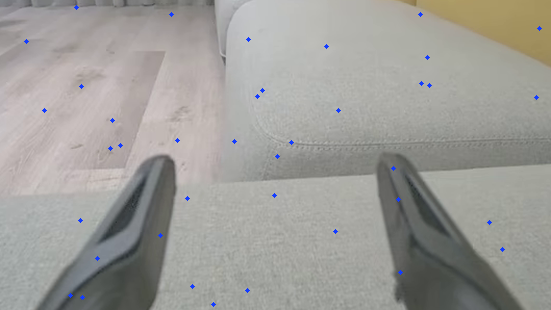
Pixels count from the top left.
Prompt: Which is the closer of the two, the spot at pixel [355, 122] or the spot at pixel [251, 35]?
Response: spot at pixel [355, 122]

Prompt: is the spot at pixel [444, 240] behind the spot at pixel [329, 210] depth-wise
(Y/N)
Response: N

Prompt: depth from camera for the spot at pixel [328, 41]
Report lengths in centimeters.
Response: 92

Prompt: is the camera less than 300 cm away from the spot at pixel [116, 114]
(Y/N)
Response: Y

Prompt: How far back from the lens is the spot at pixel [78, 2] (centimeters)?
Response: 344

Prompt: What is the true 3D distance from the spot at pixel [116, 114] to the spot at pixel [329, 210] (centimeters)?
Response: 133

